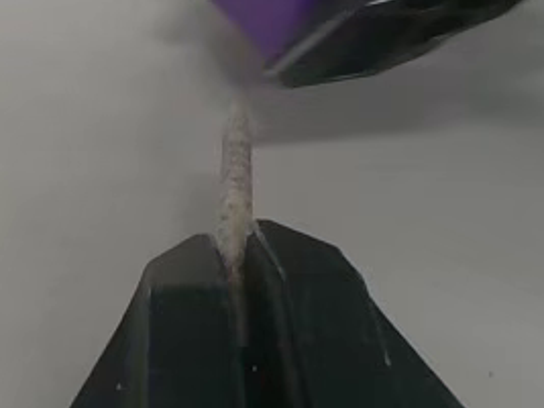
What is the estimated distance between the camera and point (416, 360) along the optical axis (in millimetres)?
73

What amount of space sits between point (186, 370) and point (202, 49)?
0.116 meters

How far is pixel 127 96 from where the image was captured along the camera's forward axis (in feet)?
0.524

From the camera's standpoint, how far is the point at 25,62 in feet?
0.528

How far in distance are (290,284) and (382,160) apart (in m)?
0.088

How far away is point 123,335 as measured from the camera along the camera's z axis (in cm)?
7.5

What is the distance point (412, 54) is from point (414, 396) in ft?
0.283

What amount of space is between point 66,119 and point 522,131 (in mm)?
94

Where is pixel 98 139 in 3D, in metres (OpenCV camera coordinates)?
(-0.033, -0.012, 0.151)

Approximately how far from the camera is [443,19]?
13.4cm

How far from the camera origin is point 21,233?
0.134 meters

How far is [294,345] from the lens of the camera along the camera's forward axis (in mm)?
70

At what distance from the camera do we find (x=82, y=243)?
135mm

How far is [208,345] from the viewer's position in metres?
0.069

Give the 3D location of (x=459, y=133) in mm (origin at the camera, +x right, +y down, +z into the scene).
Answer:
(38, -15, 170)

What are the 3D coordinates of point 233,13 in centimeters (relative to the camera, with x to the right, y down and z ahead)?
(-0.8, -3.7, 15.3)
